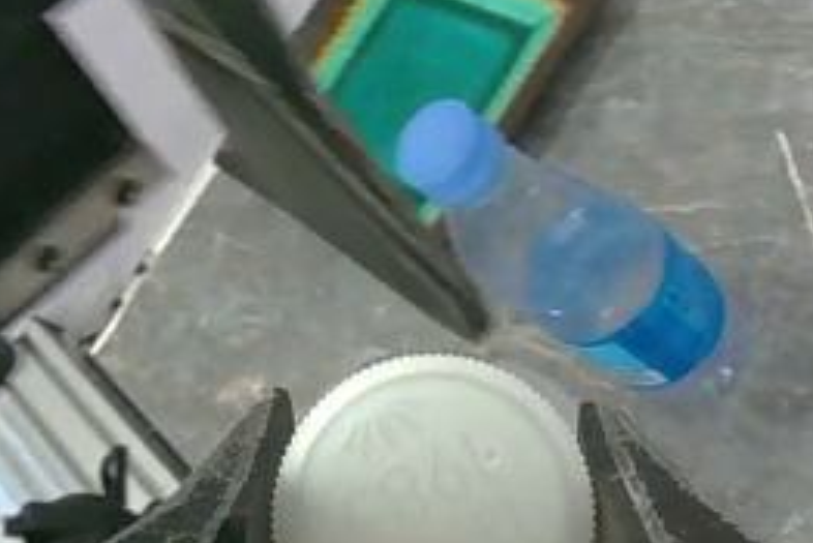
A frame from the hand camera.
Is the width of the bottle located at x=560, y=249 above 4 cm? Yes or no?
yes

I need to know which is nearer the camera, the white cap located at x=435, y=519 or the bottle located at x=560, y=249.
It looks like the white cap is nearer.

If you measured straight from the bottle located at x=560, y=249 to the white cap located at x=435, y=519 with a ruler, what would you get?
32.4 cm or so.

